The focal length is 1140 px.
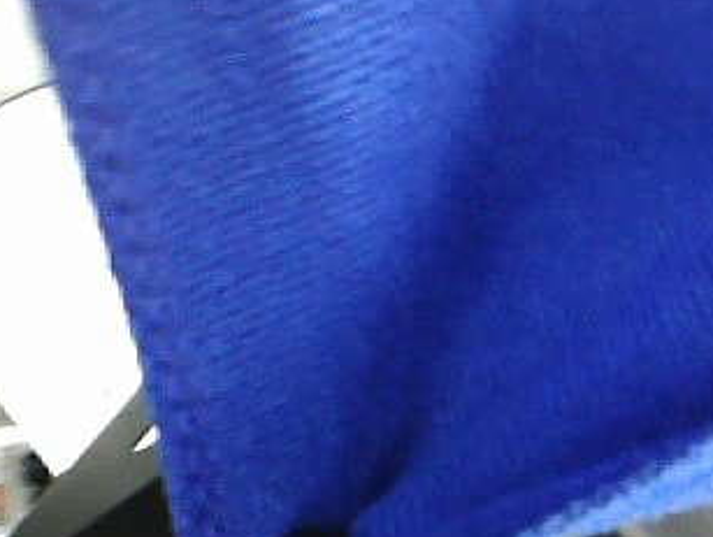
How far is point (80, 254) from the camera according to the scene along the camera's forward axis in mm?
448

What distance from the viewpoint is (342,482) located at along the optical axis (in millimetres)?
121

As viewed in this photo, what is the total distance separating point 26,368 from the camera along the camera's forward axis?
0.48m

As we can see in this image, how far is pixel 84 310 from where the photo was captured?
0.47 m

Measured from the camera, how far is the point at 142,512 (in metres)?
0.28

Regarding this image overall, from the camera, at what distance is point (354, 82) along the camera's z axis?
0.13m

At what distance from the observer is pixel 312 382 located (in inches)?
4.85

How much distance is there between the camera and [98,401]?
0.51 m
